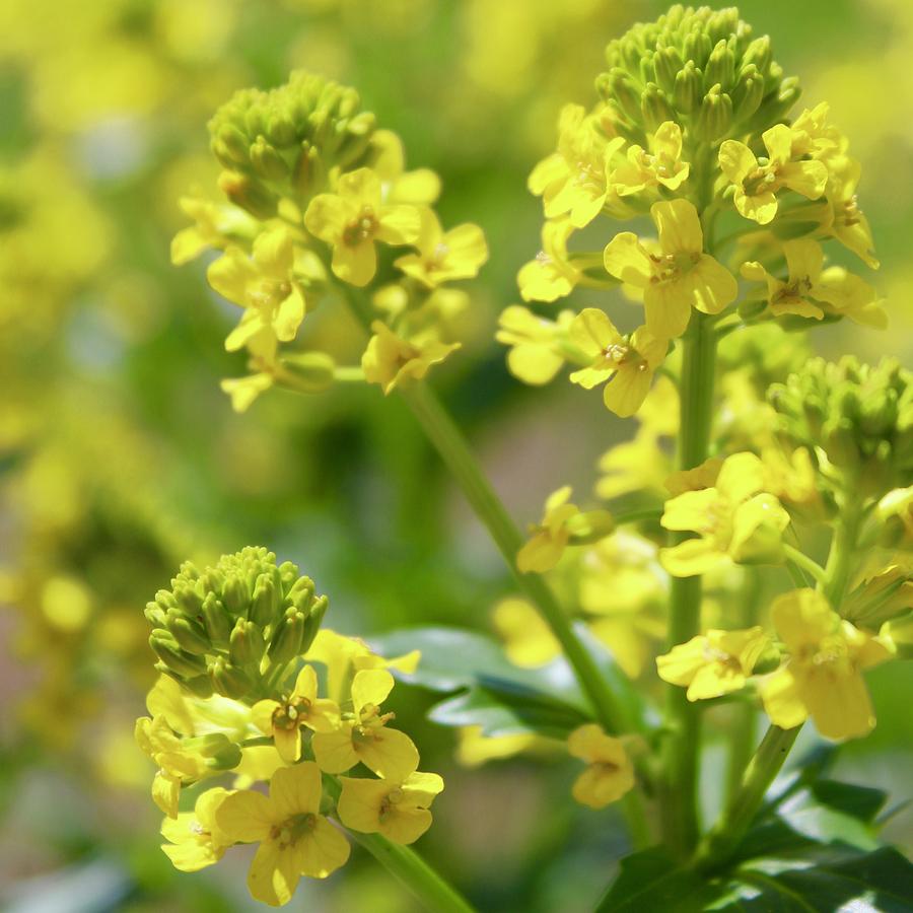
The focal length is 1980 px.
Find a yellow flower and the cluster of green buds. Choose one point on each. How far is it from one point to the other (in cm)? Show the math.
Yellow flower: at (821, 669), depth ≈ 16.6 cm
Cluster of green buds: at (233, 625), depth ≈ 18.0 cm
Offset in the image plane ≈ 5.1 cm
Depth offset = 18.0 - 16.6 = 1.4 cm
Straight-line distance = √(offset in the image plane² + depth offset²) = √(5.1² + 1.4²) = 5.3 cm
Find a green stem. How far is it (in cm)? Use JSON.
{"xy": [508, 550], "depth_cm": 20.0}
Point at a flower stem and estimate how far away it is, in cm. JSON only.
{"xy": [685, 601], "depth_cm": 19.5}
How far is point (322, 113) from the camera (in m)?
0.200
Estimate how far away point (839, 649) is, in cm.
16.6
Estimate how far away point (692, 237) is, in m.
0.179
